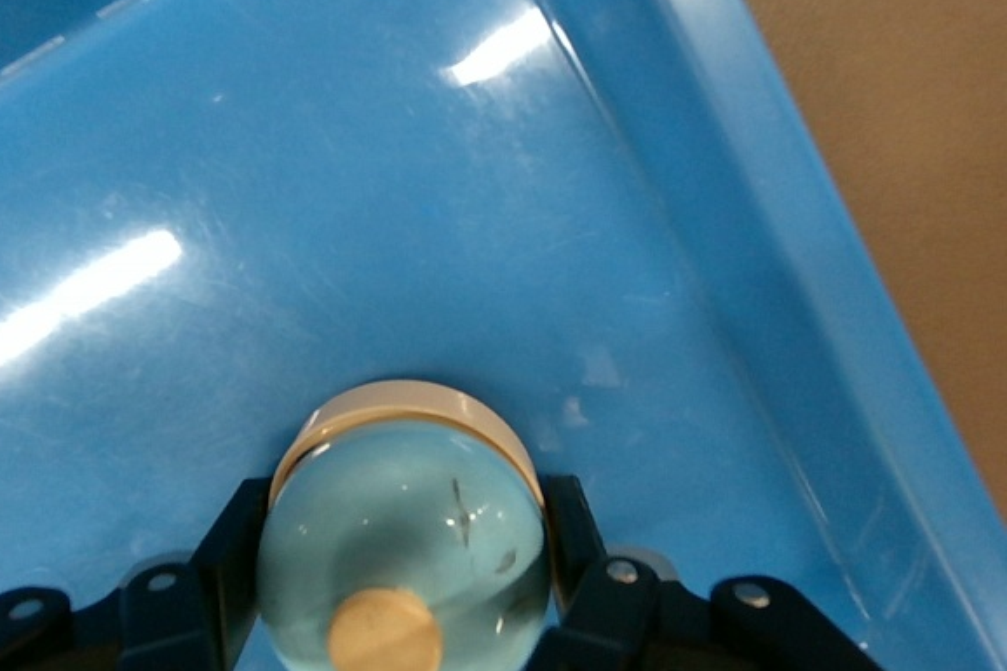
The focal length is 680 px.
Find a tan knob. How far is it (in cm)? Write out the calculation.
Location: (385, 637)
Edge pixels: (330, 630), (439, 630)
Apparent span = 439 - 330 = 109 px
Real span ≈ 1.8 cm
Distance from the camera = focal length * real span / apparent span = 680 * 1.8 / 109 = 11.2 cm
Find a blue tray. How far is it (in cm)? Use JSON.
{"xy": [711, 222], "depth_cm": 13.6}
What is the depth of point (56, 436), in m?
0.157
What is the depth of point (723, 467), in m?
0.157
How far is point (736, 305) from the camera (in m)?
0.143
